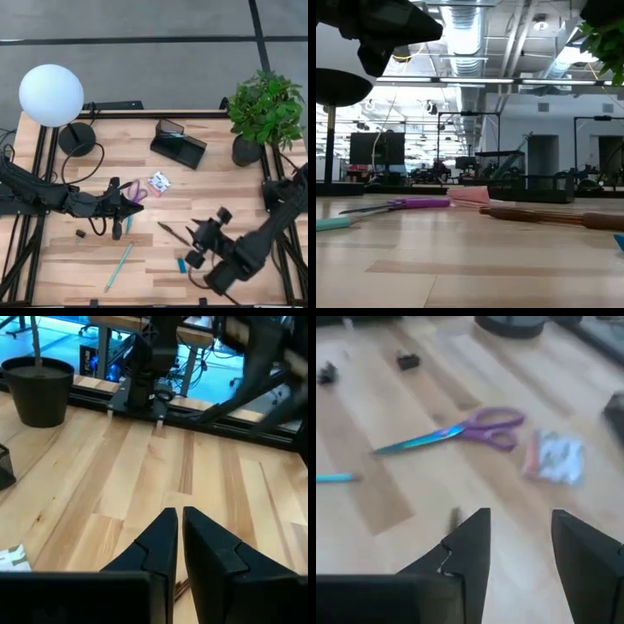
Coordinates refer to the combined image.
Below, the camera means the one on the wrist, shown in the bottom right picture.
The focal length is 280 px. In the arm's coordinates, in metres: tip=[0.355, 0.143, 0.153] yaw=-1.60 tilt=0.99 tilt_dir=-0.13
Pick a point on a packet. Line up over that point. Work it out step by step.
Packet: pixel (556, 456)
Going straight down, the gripper lands at: (478, 604)
Offset right in the image ≈ 0.097 m
Offset up in the image ≈ 0.183 m
Image right, in the arm's axes = (cos(yaw), sin(yaw)) = (cos(-1.60), sin(-1.60)) = (-0.029, -1.000)
Image up, in the arm's axes = (-sin(yaw), cos(yaw)) = (1.000, -0.029)
Move = offset right × image right + offset up × image up = 0.097 × (-0.029, -1.000) + 0.183 × (1.000, -0.029) = (0.180, -0.102) m
Target = tip + move = (0.355, 0.143) + (0.180, -0.102) = (0.535, 0.041) m
Length of the move = √(0.180² + (-0.102)²) = 0.207 m
Lined up to begin with (within 0.02 m)? 0.207 ≥ 0.02, so no
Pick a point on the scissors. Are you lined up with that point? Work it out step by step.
Scissors: pixel (468, 432)
Going straight down, the gripper lands at: (478, 604)
Offset right in the image ≈ -0.021 m
Offset up in the image ≈ 0.211 m
Image right, in the arm's axes = (cos(yaw), sin(yaw)) = (cos(-1.60), sin(-1.60)) = (-0.029, -1.000)
Image up, in the arm's axes = (-sin(yaw), cos(yaw)) = (1.000, -0.029)
Move = offset right × image right + offset up × image up = -0.021 × (-0.029, -1.000) + 0.211 × (1.000, -0.029) = (0.212, 0.015) m
Target = tip + move = (0.355, 0.143) + (0.212, 0.015) = (0.567, 0.158) m
Length of the move = √(0.212² + 0.015²) = 0.213 m
Lined up (within 0.02 m)? 0.213 ≥ 0.02, so no
